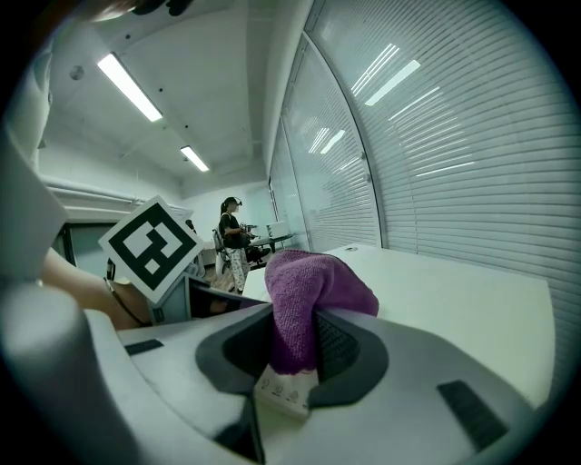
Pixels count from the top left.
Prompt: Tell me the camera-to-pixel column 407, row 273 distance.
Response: It's 31 cm away.

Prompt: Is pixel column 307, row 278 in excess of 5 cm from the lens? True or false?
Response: True

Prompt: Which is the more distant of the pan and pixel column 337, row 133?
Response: I can't see the pan here.

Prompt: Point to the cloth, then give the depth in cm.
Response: column 308, row 282, 9 cm

